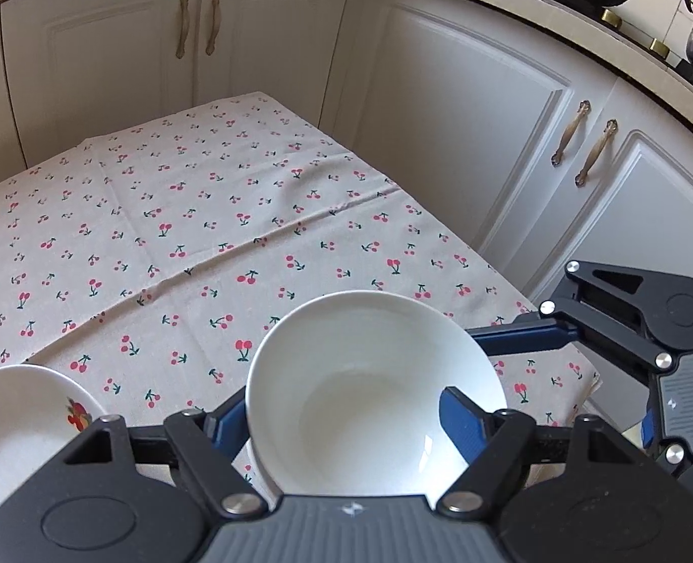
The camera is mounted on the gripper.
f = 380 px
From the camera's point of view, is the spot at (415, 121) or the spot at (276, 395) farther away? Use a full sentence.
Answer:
Between the spot at (276, 395) and the spot at (415, 121), the more distant from the lens is the spot at (415, 121).
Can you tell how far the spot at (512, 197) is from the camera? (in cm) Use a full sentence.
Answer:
The camera is separated from the spot at (512, 197) by 68.7 cm.
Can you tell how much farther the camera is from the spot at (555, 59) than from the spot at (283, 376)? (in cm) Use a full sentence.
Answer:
The camera's distance to the spot at (555, 59) is greater than its distance to the spot at (283, 376) by 34.0 cm.
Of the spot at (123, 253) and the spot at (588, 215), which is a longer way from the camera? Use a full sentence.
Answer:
For the spot at (123, 253) versus the spot at (588, 215), the deeper object is the spot at (588, 215).
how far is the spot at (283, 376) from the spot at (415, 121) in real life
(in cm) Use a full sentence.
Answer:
The distance separating the spot at (415, 121) and the spot at (283, 376) is roughly 76.9 cm.
